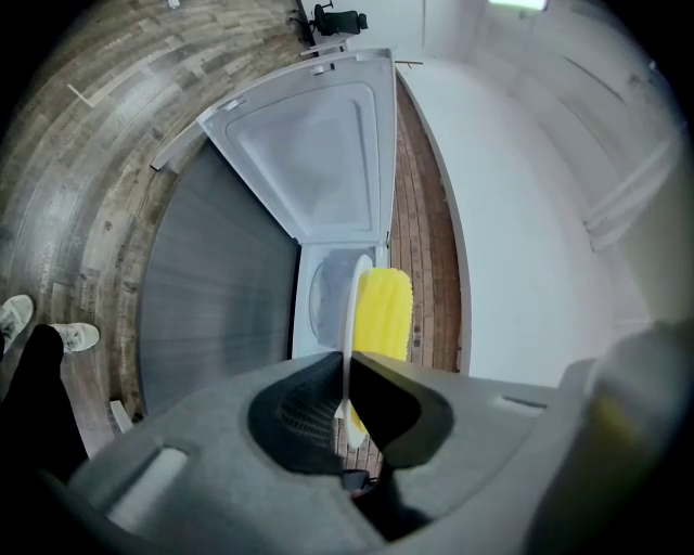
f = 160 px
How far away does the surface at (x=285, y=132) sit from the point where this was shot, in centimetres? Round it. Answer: 16
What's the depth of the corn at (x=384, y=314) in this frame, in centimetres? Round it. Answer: 13
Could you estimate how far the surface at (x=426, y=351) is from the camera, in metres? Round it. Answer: 0.74
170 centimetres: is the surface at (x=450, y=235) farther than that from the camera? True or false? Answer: false
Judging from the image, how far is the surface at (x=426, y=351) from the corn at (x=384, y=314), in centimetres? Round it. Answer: 79
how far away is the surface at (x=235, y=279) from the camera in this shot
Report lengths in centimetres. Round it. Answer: 24
